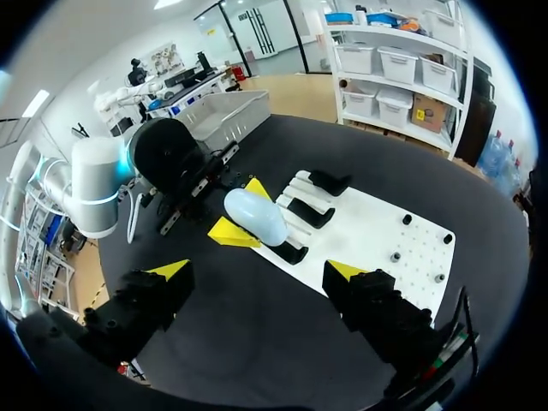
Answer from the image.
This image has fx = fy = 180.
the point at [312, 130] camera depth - 387 millimeters
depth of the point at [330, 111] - 1787 millimeters
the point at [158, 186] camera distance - 169 millimeters
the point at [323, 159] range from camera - 322 millimeters
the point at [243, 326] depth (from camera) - 191 millimeters
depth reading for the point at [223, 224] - 142 millimeters
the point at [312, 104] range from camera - 1994 millimeters
